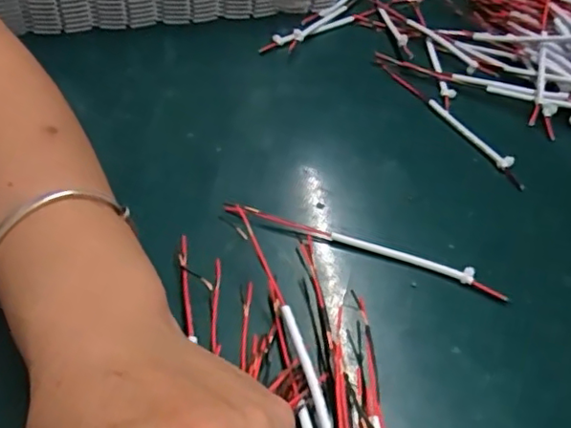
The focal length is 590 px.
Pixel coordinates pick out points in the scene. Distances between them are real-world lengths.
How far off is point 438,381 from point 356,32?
30.4 centimetres

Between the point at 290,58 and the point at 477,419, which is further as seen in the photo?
the point at 290,58

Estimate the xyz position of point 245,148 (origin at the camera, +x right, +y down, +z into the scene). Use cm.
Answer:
(-2.5, -4.1, 36.7)

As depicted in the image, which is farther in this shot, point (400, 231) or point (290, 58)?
point (290, 58)

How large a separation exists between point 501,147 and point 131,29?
291 mm

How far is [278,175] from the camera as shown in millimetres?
347

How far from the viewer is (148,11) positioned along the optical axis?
0.456 m

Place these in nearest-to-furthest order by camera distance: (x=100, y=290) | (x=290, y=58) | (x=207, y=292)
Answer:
(x=100, y=290) < (x=207, y=292) < (x=290, y=58)

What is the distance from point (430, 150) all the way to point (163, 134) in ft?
0.556

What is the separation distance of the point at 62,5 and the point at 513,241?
0.357 meters

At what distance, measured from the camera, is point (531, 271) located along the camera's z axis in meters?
0.301

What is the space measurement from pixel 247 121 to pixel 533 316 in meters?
0.207

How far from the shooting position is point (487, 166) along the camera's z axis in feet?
1.193

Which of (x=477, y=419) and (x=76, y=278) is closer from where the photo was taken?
(x=76, y=278)

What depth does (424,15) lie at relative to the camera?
47.9cm

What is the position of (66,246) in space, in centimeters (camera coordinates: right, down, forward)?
(-8.7, 1.3, 23.6)

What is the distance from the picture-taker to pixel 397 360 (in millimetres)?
271

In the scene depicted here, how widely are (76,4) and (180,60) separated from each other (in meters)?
0.092

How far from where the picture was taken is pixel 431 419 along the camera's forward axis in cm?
25.2

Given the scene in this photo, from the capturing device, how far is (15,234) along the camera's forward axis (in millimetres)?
241

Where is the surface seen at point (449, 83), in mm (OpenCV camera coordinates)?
(115, -92, 414)

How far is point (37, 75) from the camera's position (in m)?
0.308

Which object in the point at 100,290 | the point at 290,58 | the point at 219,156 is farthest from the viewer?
the point at 290,58
